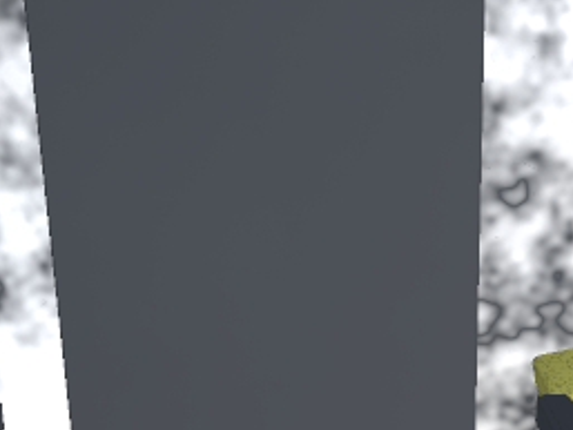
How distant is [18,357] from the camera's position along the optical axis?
276 mm

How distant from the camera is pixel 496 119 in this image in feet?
0.794

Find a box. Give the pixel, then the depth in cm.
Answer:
(266, 246), 19.4 cm

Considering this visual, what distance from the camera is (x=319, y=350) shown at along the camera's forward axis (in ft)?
0.663

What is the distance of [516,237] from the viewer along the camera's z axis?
0.254m

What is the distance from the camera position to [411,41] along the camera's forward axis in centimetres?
17.7

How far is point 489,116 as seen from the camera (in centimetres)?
24.2

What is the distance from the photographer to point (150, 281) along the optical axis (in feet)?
0.653

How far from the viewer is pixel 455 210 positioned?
189 mm
